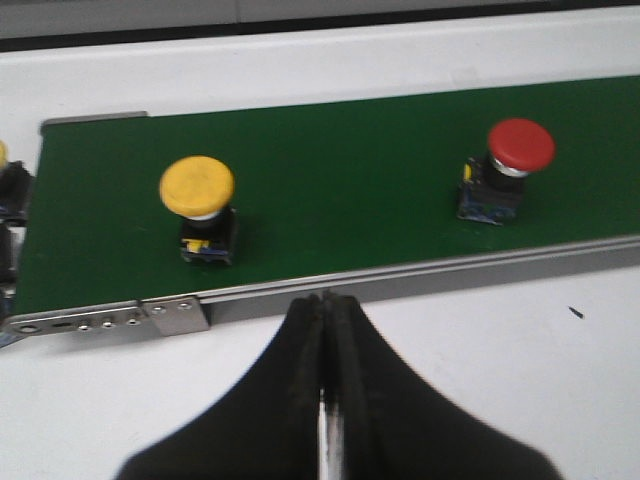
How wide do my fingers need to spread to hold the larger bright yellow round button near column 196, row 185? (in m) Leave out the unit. 0.041
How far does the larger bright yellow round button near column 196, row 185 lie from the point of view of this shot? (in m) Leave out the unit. 0.281
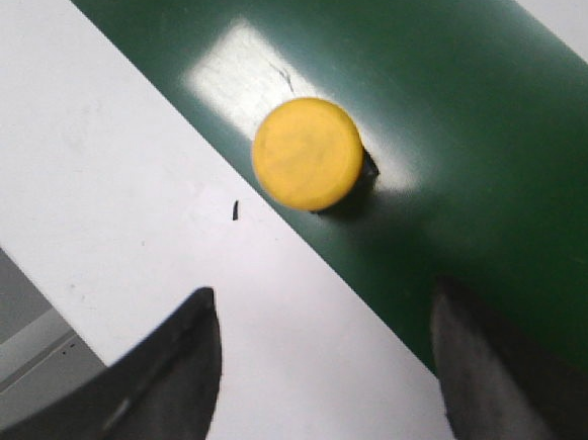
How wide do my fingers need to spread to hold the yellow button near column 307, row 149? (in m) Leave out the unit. 0.027
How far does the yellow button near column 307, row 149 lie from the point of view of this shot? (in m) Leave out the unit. 0.118
